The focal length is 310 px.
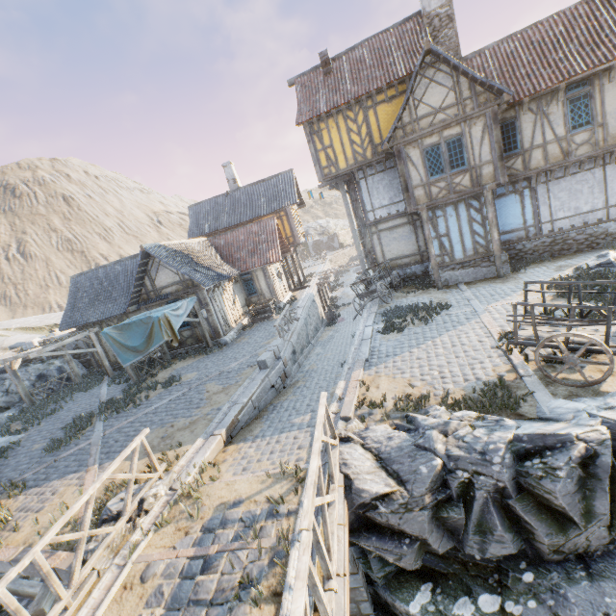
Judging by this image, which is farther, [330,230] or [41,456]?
[330,230]

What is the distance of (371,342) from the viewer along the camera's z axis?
11414 millimetres

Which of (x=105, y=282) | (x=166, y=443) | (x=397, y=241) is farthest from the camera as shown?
(x=105, y=282)

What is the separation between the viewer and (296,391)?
1138 centimetres

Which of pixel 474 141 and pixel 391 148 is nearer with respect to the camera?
pixel 474 141

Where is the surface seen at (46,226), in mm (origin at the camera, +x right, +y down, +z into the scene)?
(-60769, -18913, 71625)

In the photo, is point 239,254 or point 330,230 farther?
point 330,230

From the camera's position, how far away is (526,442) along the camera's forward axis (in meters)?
5.25

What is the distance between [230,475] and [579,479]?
20.8 feet

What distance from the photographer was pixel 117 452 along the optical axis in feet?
30.6

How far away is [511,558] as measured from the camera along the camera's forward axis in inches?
212

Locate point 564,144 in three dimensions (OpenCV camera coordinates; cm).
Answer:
(1072, -682, 1287)

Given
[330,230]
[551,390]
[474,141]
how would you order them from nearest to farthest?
[551,390] < [474,141] < [330,230]

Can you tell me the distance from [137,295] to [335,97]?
15031 mm

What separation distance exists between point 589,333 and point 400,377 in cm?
414

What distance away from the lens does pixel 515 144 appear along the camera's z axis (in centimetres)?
1343

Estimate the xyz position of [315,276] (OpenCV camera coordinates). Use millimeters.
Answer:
(745, -3226, 31766)

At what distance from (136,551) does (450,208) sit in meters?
15.8

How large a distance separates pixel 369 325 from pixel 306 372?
3438mm

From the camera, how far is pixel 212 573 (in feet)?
15.3

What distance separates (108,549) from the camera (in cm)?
565

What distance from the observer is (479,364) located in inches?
314

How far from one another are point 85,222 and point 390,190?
84.4m
